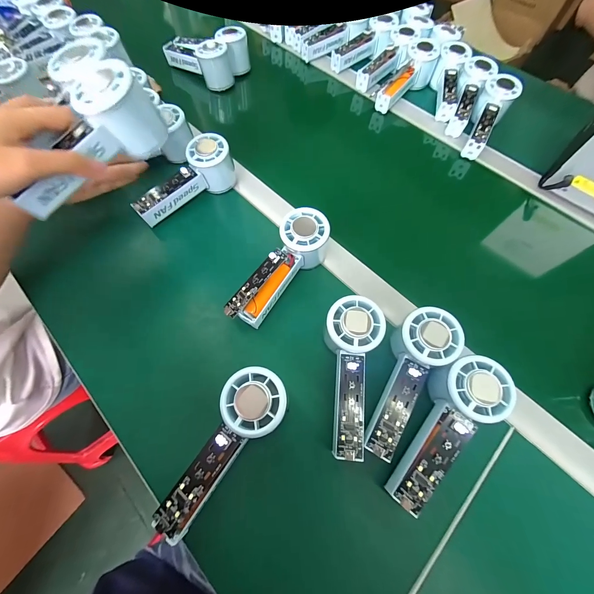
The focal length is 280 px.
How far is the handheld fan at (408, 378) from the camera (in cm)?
28.4
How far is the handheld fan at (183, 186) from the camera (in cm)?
38.2
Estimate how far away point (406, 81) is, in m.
0.498
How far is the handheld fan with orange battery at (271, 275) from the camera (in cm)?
32.7
